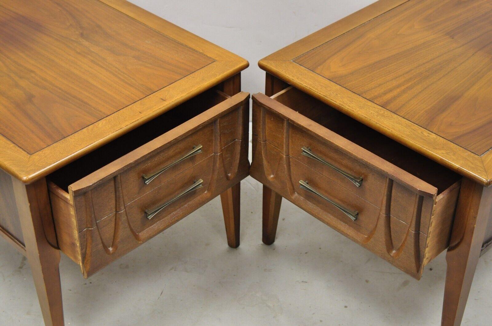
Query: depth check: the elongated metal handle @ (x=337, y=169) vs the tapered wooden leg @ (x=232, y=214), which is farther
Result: tapered wooden leg
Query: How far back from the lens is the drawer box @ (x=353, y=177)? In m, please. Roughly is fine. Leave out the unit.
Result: 1.7
